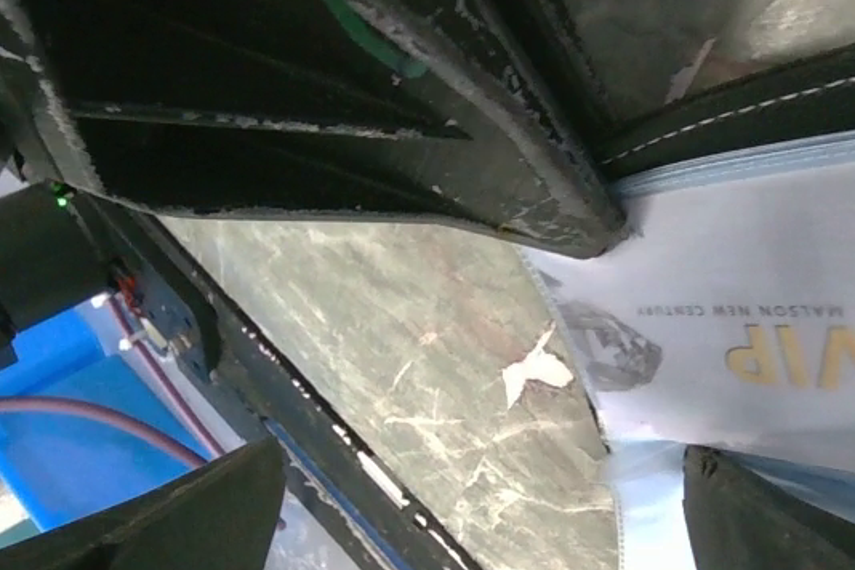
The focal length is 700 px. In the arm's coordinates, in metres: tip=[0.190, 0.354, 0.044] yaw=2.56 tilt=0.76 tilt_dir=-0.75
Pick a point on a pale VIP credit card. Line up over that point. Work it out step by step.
Pale VIP credit card: at (820, 322)
Going straight down, the gripper lands at: (578, 373)
Gap right in the image ≈ 0.049 m
Gap up in the image ≈ 0.047 m
Image right, in the arm's axes = (cos(yaw), sin(yaw)) = (cos(2.56), sin(2.56)) = (-0.836, 0.549)
Image up, in the arm's axes = (-sin(yaw), cos(yaw)) = (-0.549, -0.836)
Move = gap right × image right + gap up × image up = 0.049 × (-0.836, 0.549) + 0.047 × (-0.549, -0.836) = (-0.067, -0.012) m
Target = tip + move = (0.190, 0.354) + (-0.067, -0.012) = (0.123, 0.342) m
Distance to move = √((-0.067)² + (-0.012)²) = 0.068 m
Lined up already (within 0.02 m)? 0.068 ≥ 0.02, so no
